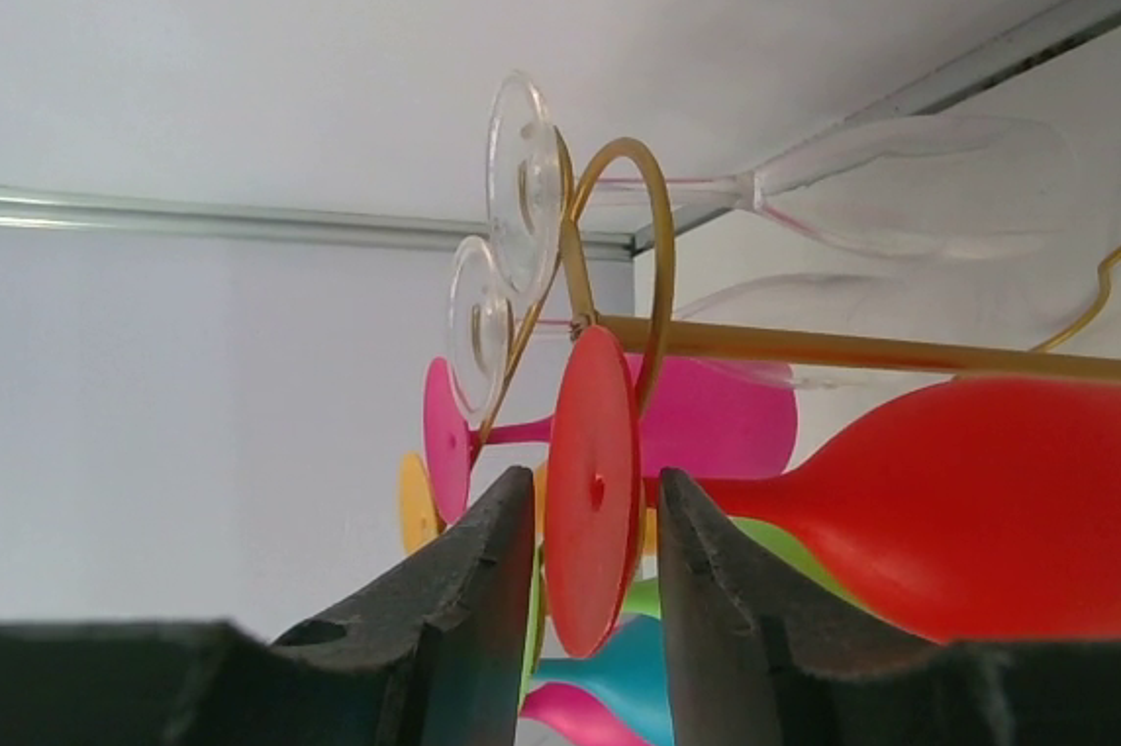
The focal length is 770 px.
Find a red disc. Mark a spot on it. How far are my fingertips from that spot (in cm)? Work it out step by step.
Where the fingertips would meet: at (592, 478), depth ≈ 14.9 cm
Red disc: at (592, 455), depth ≈ 17.8 cm
Forward = object depth − fingertip depth = 17.8 − 14.9 = 2.9 cm
Right of the fingertips ≈ 0.0 cm
Down from the fingertips ≈ -0.2 cm
Total distance = √(forward² + right² + down²) = √(2.9² + 0.0² + (-0.2)²) = 2.9 cm
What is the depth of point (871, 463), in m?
0.188
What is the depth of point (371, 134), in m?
0.604
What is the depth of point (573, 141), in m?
0.638
